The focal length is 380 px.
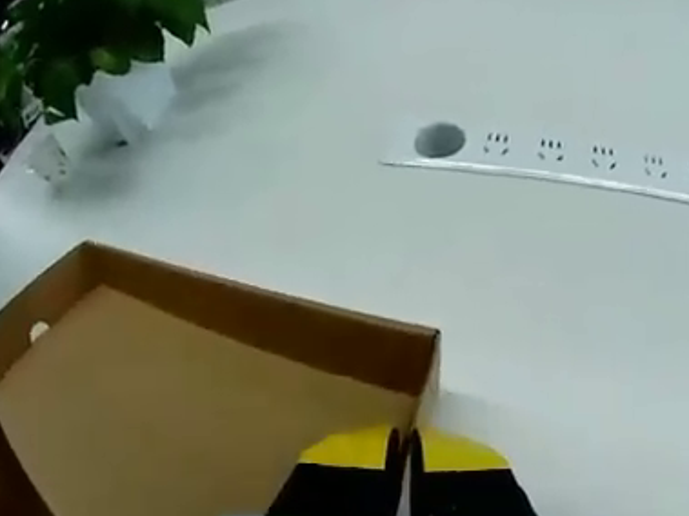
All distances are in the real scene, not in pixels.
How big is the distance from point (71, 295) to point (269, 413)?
0.690 ft

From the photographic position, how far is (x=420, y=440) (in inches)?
3.77

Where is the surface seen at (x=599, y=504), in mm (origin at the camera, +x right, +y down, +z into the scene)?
(117, 123, 128)

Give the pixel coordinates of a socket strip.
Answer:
[568,166]

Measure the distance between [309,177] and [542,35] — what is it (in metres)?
0.314

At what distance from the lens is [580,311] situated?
0.184 meters

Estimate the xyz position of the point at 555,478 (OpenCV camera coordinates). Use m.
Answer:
(0.098, 0.110, 0.145)

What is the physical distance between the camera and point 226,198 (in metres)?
0.335

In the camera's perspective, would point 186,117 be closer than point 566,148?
No

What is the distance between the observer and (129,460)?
15.4 centimetres

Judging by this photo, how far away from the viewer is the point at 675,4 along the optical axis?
33.3cm

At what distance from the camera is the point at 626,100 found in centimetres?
25.5

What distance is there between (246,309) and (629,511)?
221 mm

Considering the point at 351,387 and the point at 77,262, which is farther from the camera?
the point at 77,262

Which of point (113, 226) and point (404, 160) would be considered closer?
point (404, 160)

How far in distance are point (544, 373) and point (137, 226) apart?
387 mm

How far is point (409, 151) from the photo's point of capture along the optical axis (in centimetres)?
29.4

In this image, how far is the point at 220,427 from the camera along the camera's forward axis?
0.544ft
